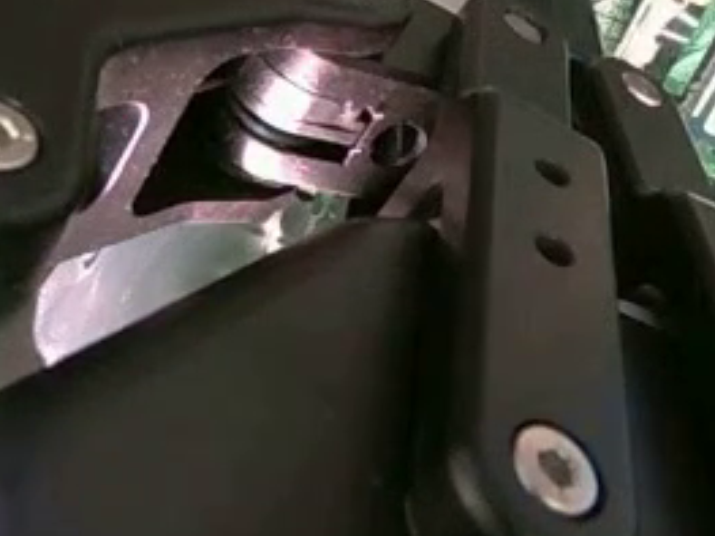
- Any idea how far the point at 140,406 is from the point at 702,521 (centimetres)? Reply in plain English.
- A string stretched from the point at 140,406 to the point at 702,521 would measure 4.3 centimetres.
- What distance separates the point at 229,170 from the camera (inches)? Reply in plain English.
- Relative to the camera, the point at 229,170 sits at a depth of 4.8 inches.
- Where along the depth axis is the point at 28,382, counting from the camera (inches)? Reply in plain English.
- The camera sees the point at 28,382 at a depth of 2.8 inches.
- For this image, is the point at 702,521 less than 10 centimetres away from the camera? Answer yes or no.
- Yes.
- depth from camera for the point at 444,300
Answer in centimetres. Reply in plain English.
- In camera coordinates, the point at 444,300 has a depth of 8.4 centimetres.
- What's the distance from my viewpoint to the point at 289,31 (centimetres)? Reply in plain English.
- Relative to the camera, the point at 289,31 sits at a depth of 10.5 centimetres.
